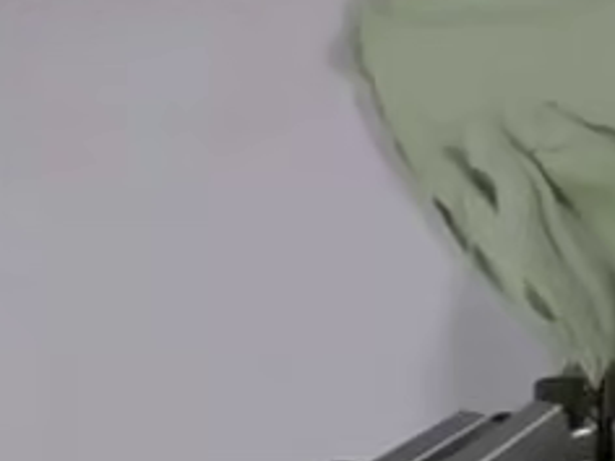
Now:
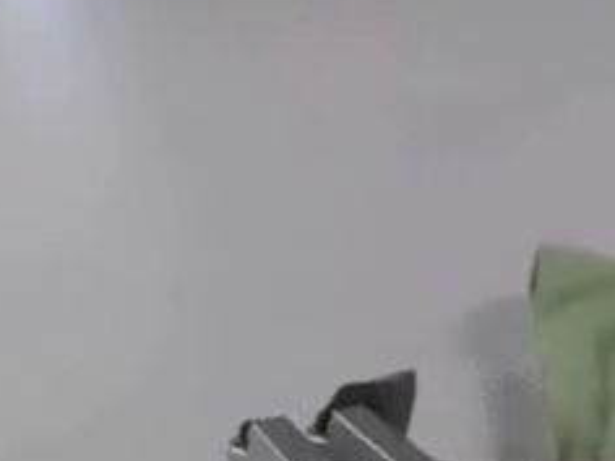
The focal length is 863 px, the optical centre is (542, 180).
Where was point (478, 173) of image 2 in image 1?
[284, 167]
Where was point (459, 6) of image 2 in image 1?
out of view
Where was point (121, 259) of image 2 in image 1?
out of view
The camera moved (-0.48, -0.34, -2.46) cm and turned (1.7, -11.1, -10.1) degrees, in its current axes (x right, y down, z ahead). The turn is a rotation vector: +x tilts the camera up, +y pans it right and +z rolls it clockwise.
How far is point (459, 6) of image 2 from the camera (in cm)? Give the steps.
Same point in image 1: out of view, so can't triangulate
Depth ≈ 52.5 cm
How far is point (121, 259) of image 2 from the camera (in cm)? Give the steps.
Same point in image 1: out of view, so can't triangulate
Depth ≈ 32.1 cm
